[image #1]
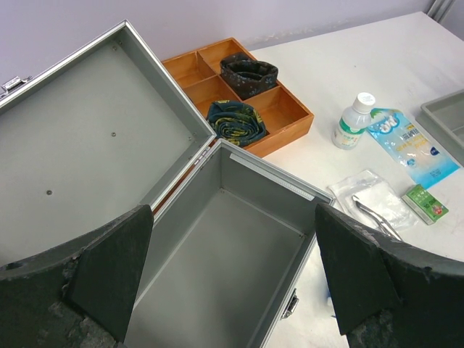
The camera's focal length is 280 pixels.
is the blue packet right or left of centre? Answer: Right.
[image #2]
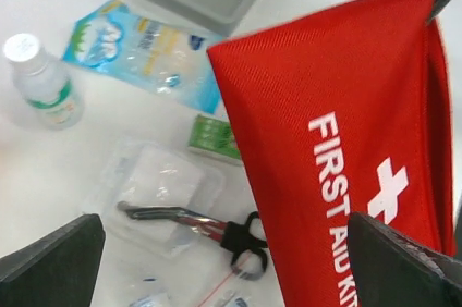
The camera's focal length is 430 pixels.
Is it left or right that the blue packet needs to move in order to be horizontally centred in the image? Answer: Right.
